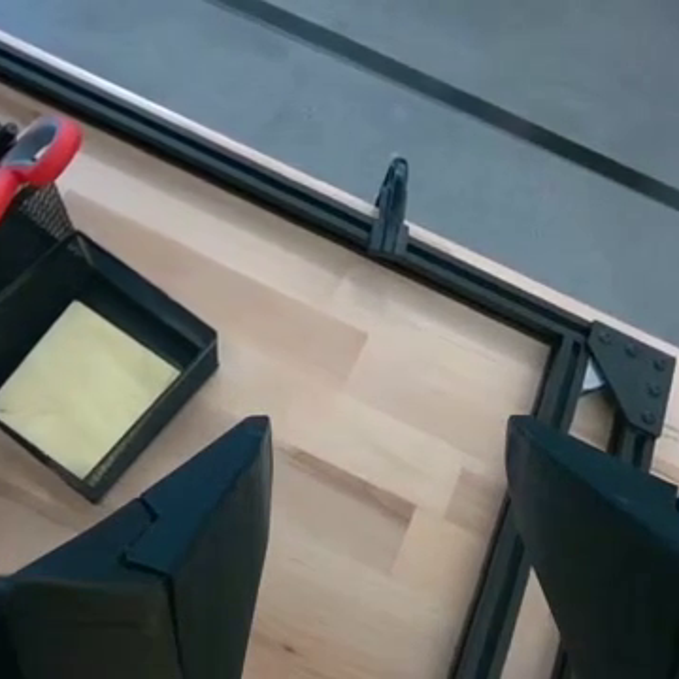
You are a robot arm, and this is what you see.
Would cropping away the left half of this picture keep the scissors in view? no
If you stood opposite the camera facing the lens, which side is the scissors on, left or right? right
